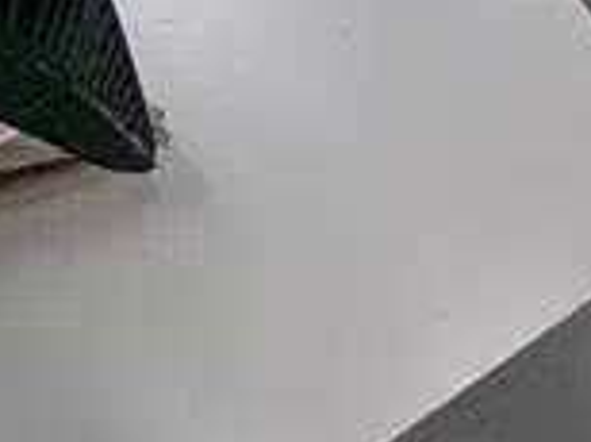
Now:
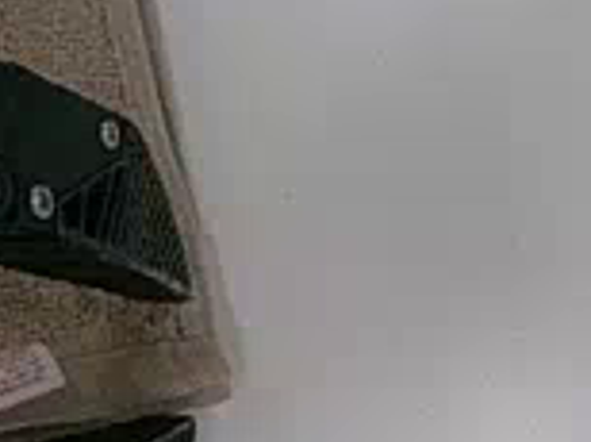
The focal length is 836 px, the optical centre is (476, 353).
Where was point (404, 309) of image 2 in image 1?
[276, 84]
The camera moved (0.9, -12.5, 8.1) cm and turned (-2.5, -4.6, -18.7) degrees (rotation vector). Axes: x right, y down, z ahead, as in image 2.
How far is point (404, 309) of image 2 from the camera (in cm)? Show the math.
Same point in image 1: (276, 84)
Lens distortion: small
With the camera's turn undone = (276, 84) rotated by (2.5, 4.6, 18.7) degrees = (444, 7)
Parallax in y = 7 − 309 = -302 px
Pixels from centre = 7 − 353 = -346 px
Depth = (focal length × move down − pixels from centre × move ahead) / parallax = (836 × (-12.5) − (-346) × 8.1) / (-302) = (-10450 − (-2802.6)) / (-302) = -7647.4 / (-302) = 25.3 cm
